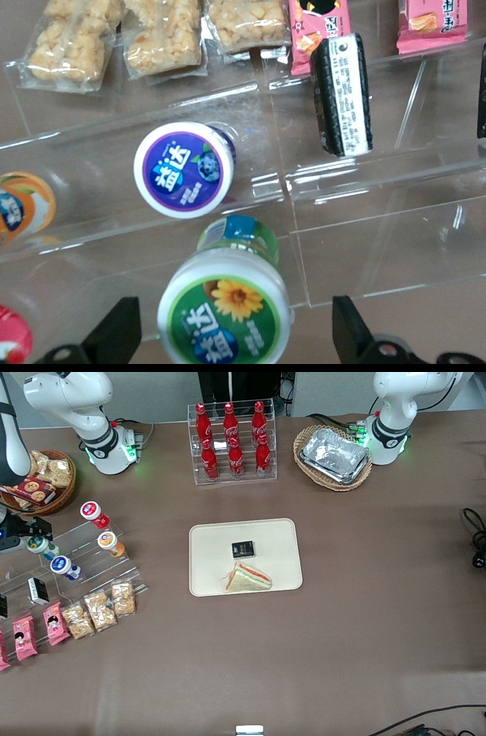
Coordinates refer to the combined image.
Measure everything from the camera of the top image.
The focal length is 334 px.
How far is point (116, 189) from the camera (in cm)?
35.7
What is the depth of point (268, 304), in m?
0.13
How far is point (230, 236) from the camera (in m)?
0.17
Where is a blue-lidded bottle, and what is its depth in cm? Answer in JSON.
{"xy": [185, 168], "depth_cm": 18.4}
